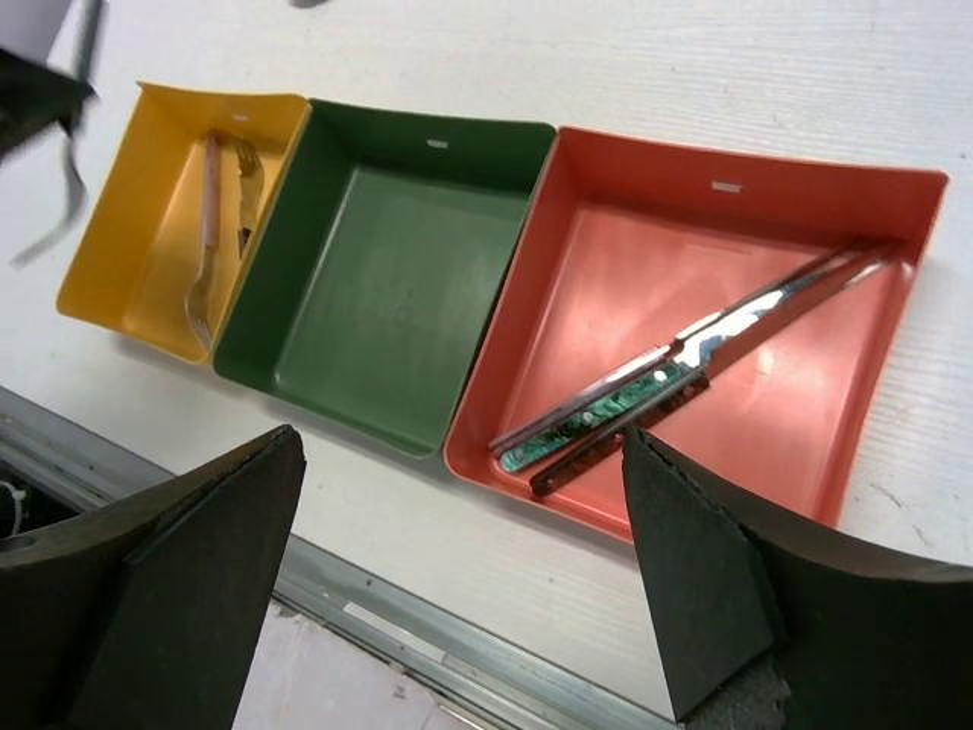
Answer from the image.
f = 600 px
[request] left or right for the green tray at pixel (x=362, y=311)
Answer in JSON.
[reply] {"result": "left"}
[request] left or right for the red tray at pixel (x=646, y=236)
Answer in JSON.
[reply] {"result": "right"}
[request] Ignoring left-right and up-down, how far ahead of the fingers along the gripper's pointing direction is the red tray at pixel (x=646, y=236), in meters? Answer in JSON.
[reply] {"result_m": 0.211}
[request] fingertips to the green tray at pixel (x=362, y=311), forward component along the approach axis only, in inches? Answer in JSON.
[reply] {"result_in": 8.7}
